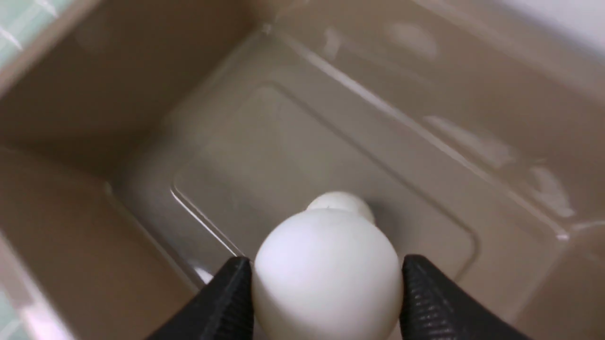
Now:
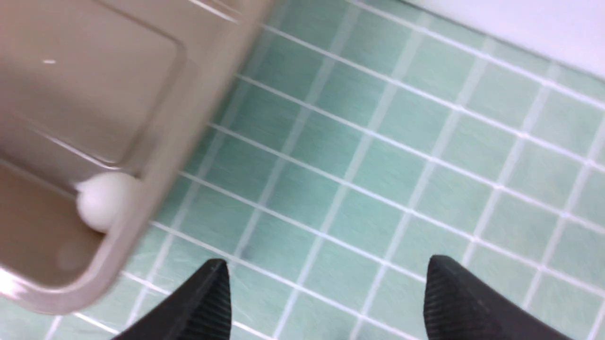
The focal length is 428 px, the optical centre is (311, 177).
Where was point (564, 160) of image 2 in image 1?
out of view
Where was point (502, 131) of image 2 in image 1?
out of view
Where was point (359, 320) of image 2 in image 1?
out of view
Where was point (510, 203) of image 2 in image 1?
out of view
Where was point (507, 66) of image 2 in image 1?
out of view
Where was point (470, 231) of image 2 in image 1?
out of view
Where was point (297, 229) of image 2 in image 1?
out of view
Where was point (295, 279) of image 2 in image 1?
out of view
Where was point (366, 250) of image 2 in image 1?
out of view
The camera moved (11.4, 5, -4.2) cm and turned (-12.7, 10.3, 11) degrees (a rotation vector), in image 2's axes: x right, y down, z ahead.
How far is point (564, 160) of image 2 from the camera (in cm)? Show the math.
Same point in image 1: out of view, so can't triangulate
Estimated depth ≈ 29.5 cm
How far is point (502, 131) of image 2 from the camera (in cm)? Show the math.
Same point in image 1: out of view, so can't triangulate
Estimated depth ≈ 29.8 cm
